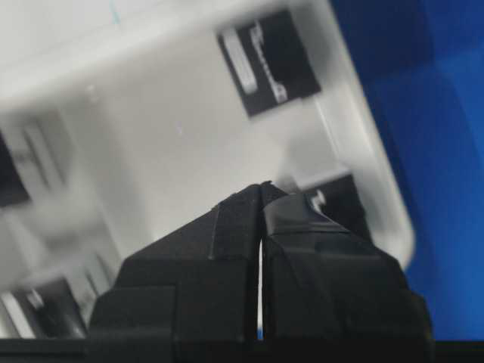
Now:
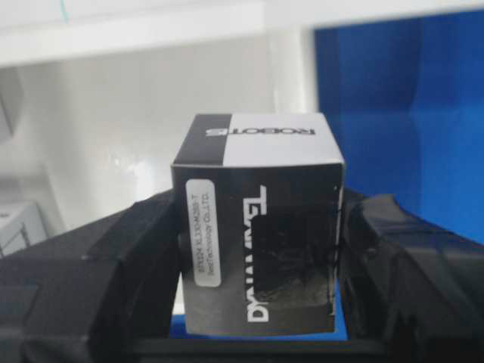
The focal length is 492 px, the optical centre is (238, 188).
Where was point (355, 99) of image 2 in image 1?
[376, 60]
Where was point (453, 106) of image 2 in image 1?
[466, 41]
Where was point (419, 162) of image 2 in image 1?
[454, 102]
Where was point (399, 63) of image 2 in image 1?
[405, 17]
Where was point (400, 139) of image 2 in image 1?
[429, 86]
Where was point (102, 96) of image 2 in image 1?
[144, 123]
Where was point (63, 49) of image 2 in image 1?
[115, 41]
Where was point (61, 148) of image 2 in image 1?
[114, 186]
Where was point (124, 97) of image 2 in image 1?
[165, 118]
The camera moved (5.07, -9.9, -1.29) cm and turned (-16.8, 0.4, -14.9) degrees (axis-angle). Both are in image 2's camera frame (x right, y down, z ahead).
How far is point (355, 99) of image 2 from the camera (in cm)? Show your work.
In image 1: (376, 60)
Lens distortion: small
Corrected for the turn = (376, 60) rotated by (16.8, -0.4, 14.9) degrees = (440, -63)
Disparity in y = -63 - 99 = -162 px
Pixels from centre = -63 - 188 = -251 px
Depth = (focal length * move down - pixels from centre * move ahead) / disparity = (492 * (-9.9) - (-251) * (-1.29)) / (-162) = (-4870.8 - 323.79) / (-162) = -5194.59 / (-162) = 32.1 cm
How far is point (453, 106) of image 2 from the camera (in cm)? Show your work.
In image 1: (466, 41)
Lens distortion: small
Corrected for the turn = (466, 41) rotated by (16.8, -0.4, 14.9) degrees = (544, -58)
Disparity in y = -58 - 106 = -164 px
Pixels from centre = -58 - 188 = -246 px
Depth = (focal length * move down - pixels from centre * move ahead) / disparity = (492 * (-9.9) - (-246) * (-1.29)) / (-164) = (-4870.8 - 317.34) / (-164) = -5188.14 / (-164) = 31.6 cm
